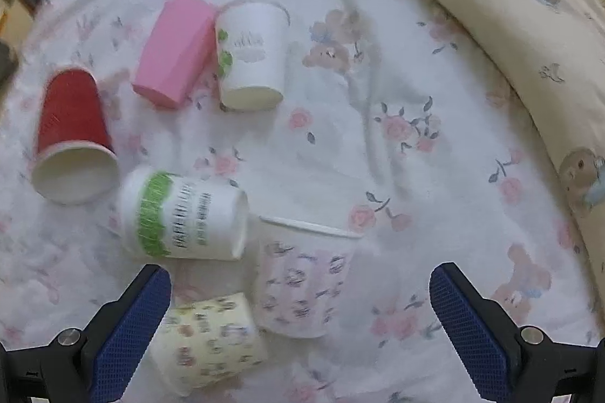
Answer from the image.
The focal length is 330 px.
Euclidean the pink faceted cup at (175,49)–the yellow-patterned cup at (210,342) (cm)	23.6
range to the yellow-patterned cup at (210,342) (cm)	18.5
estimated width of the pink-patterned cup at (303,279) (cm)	5.6
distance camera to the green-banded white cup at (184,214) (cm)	21.1
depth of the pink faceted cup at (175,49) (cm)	26.5
